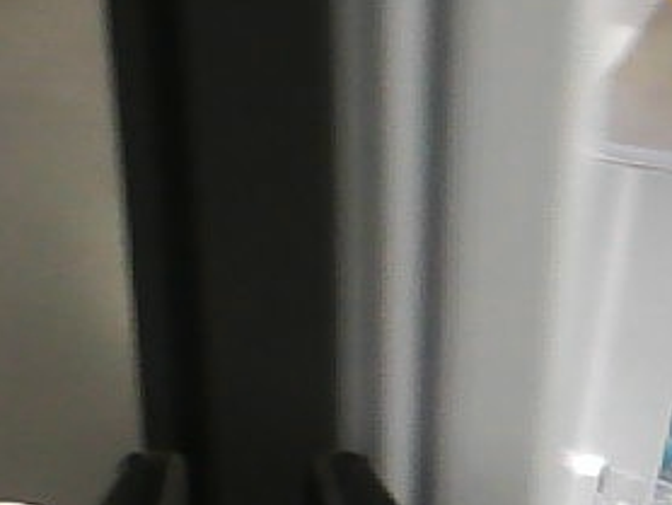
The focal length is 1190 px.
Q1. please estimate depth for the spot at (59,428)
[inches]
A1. 72.4

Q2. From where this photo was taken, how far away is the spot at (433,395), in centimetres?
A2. 17.3

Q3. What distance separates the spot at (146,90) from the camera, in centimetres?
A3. 14.4

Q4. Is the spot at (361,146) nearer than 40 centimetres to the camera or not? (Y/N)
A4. Y

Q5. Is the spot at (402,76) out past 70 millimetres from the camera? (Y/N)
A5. Y

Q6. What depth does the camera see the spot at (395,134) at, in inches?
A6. 6.2

